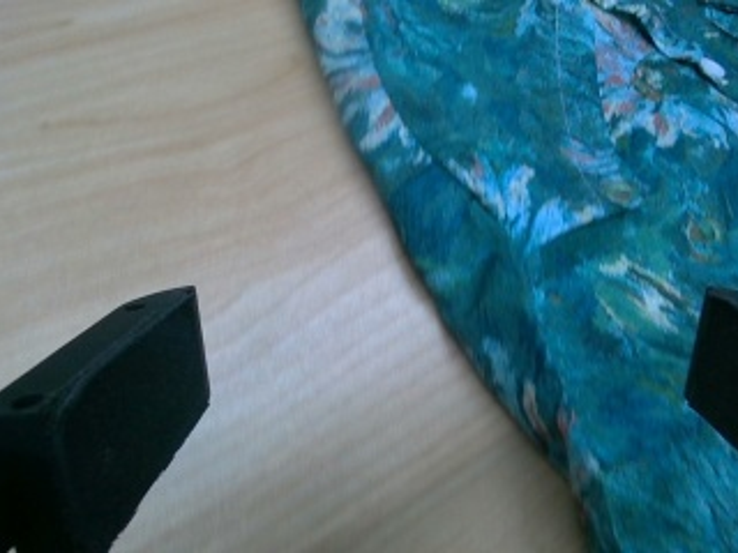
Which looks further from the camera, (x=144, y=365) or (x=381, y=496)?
(x=381, y=496)

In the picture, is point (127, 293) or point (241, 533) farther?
point (127, 293)

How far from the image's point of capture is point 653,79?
21.9 cm

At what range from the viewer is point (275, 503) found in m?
0.12

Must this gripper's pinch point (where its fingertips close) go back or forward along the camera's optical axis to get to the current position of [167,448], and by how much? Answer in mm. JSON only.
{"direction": "back", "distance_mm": 37}

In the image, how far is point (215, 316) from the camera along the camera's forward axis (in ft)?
0.49

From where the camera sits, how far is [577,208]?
0.16m

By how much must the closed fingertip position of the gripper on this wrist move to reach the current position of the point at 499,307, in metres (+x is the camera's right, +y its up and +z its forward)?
(0.020, -0.001, 0.023)

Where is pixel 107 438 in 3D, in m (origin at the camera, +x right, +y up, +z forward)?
(-0.032, -0.020, 0.063)

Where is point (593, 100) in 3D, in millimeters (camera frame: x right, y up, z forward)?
(96, 75, 208)

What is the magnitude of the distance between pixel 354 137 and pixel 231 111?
5.0 cm

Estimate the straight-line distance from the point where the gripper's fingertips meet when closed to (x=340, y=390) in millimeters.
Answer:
43

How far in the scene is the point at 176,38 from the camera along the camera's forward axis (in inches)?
8.39

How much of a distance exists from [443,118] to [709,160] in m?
0.10

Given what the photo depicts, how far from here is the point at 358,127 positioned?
178mm

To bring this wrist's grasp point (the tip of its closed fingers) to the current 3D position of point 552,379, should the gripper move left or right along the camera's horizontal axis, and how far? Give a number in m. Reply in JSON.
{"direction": "right", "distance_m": 0.030}

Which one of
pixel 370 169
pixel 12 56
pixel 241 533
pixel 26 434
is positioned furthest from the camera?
pixel 12 56

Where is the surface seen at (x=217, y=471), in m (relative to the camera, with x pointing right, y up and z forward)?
(-0.037, -0.048, 0.126)

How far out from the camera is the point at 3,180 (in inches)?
6.65

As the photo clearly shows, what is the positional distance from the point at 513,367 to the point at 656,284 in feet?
0.23

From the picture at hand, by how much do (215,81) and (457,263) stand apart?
125 mm

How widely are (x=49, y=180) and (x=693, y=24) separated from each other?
29.6 centimetres

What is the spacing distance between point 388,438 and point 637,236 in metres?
0.11

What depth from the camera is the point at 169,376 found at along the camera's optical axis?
76 millimetres

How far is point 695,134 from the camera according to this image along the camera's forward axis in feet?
0.63

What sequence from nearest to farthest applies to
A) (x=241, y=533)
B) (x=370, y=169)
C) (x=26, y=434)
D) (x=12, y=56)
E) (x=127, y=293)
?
(x=26, y=434) → (x=241, y=533) → (x=127, y=293) → (x=370, y=169) → (x=12, y=56)

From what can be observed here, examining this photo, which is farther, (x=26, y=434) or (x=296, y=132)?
(x=296, y=132)
